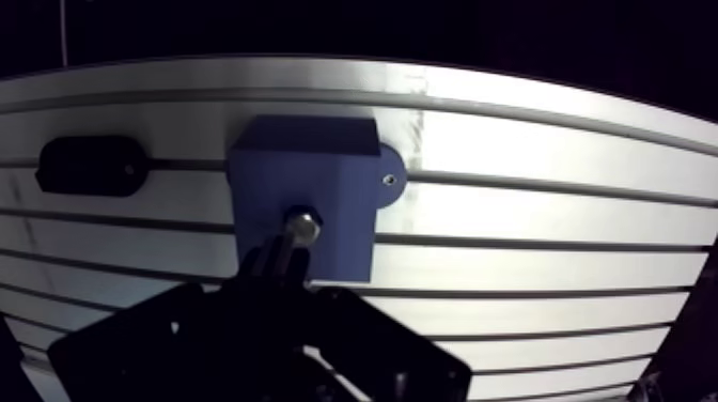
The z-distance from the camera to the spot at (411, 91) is 24.5 centimeters.
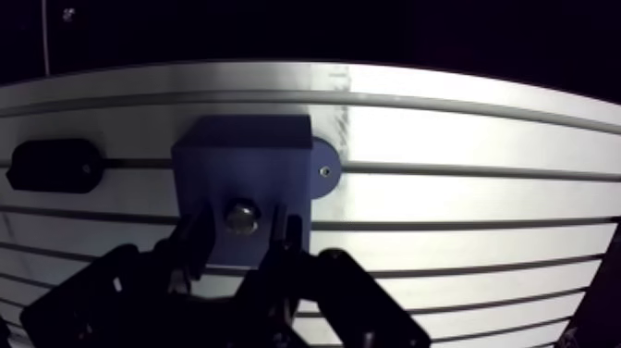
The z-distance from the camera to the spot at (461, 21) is 79.9 centimeters.
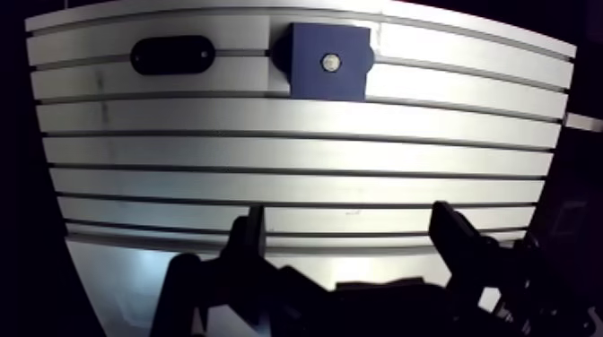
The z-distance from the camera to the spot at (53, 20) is 34.3 centimeters.
